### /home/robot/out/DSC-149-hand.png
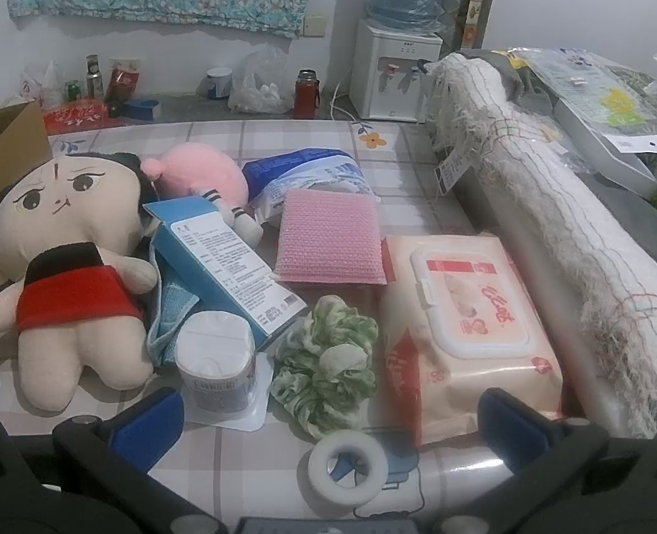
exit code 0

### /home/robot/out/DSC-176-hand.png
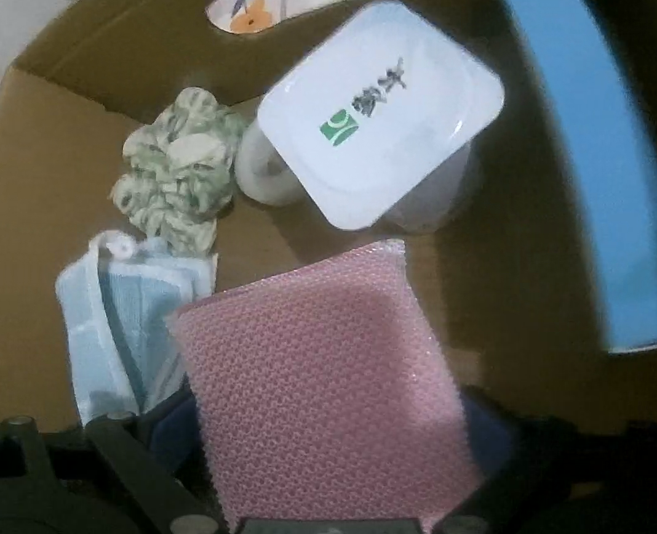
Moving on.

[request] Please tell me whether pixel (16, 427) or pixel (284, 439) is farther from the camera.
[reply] pixel (284, 439)
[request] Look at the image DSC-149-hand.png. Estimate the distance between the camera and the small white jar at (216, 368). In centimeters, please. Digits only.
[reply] 23.0
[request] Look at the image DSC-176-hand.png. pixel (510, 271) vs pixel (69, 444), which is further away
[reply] pixel (510, 271)
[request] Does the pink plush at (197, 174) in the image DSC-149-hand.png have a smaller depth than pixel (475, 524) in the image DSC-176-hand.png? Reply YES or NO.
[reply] NO
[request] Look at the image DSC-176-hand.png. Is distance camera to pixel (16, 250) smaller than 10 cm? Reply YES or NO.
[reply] NO
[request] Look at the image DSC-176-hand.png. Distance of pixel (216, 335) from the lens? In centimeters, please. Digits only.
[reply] 12.8
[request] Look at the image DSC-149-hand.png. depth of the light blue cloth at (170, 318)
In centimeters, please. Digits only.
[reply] 28.5
